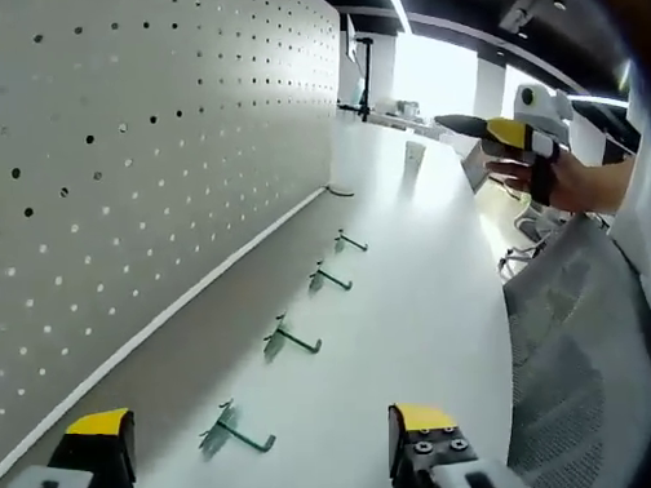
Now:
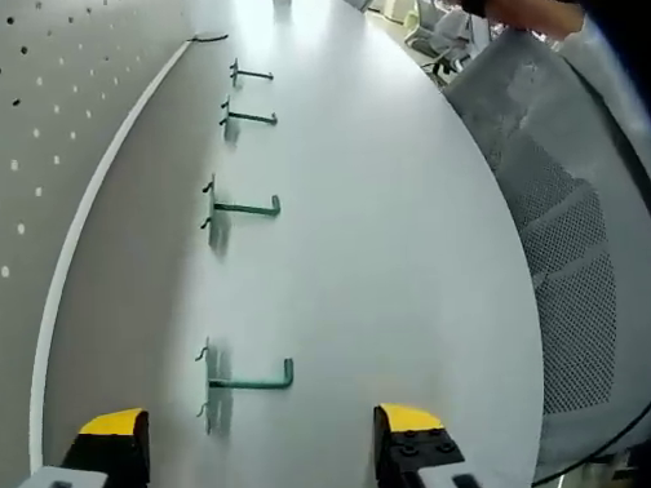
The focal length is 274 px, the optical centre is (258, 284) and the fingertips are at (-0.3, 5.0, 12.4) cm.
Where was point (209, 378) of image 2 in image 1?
[219, 419]
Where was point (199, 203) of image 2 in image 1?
[271, 323]
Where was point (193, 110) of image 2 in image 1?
[295, 257]
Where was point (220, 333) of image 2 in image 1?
[240, 402]
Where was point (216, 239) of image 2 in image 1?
[270, 350]
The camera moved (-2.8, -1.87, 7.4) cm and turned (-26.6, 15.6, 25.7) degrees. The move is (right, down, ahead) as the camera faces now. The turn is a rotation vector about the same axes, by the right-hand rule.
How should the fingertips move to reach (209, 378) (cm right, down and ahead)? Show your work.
In image 1: (219, 419)
Lens distortion: too large to triangulate
Depth by eye: about 12.7 cm
Right of the camera: about -2.4 cm
Down from the camera: about 4.6 cm
Offset = (right, down, depth) - fingertips = (-2.4, 4.6, 12.7) - (-0.3, 5.0, 12.4) = (-2.1, -0.4, 0.3) cm
Between the fingers? maybe
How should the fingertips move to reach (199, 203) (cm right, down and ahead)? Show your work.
In image 1: (271, 323)
Lens distortion: too large to triangulate
Depth by eye: about 16.5 cm
Right of the camera: about -3.7 cm
Down from the camera: about -5.1 cm
Offset = (right, down, depth) - fingertips = (-3.7, -5.1, 16.5) - (-0.3, 5.0, 12.4) = (-3.4, -10.1, 4.1) cm
Between the fingers? no
